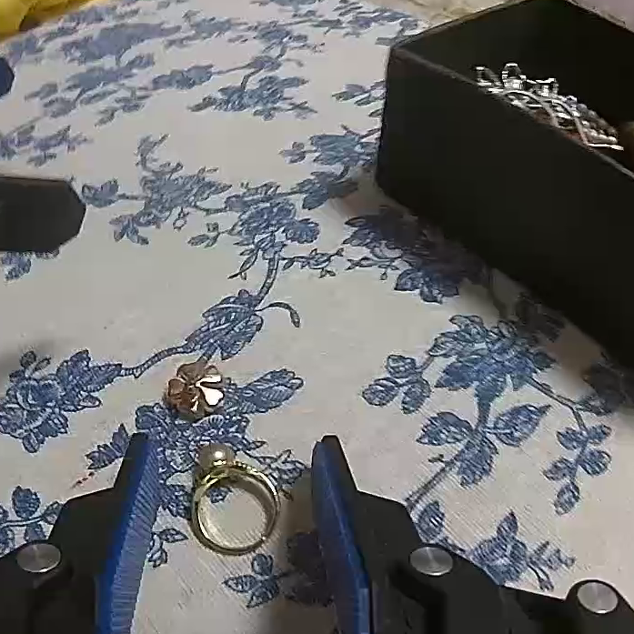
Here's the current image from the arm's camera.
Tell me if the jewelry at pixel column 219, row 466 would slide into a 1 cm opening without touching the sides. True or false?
false

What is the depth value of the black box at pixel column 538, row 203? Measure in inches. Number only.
5

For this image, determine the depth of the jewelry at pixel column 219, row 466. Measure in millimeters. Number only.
134

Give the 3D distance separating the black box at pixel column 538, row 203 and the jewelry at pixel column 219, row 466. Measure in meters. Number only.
0.11

